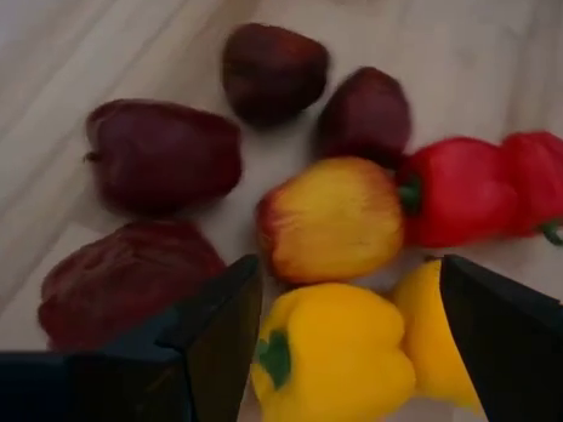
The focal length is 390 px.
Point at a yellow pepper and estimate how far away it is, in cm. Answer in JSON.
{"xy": [333, 374], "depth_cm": 18.3}
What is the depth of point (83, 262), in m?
0.18
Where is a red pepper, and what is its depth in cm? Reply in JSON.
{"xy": [456, 190], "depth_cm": 24.0}
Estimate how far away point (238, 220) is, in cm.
26.0
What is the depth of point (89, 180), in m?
0.24
